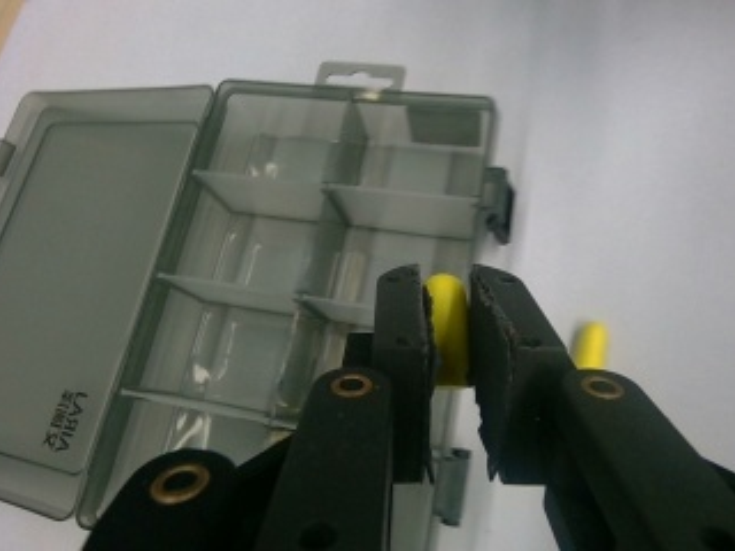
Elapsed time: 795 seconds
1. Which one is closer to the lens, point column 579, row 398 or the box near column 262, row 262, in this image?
point column 579, row 398
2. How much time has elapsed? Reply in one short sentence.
The elapsed time is 795 seconds.
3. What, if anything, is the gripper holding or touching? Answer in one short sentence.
The gripper is holding a small yellow cylindrical object.
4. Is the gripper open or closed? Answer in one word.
Closed
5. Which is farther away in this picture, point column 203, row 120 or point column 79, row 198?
I think point column 79, row 198.
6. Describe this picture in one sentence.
A black gripper holds a small yellow object over an open, clear grey plastic box with compartments, with another yellow object lying on the white surface beside it.
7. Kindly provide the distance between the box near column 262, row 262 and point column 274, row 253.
About 0.7 cm apart.
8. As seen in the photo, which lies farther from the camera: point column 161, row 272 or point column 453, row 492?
Point column 161, row 272 is further away.
